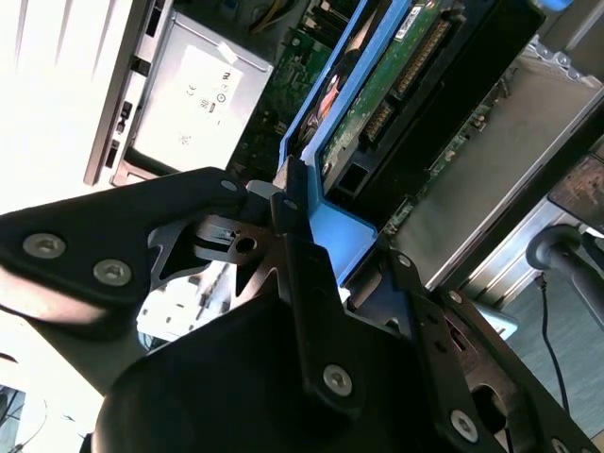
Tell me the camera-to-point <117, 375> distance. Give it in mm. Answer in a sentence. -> From where the picture was taken, point <117, 375> is about 63 millimeters away.
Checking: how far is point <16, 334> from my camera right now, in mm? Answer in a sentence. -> The distance between the lens and point <16, 334> is 64 millimeters.
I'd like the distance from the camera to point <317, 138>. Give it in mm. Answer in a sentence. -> The camera is separated from point <317, 138> by 161 millimeters.
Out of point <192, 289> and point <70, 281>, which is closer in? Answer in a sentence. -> In the depth comparison of point <192, 289> and point <70, 281>, the closer one is point <70, 281>.
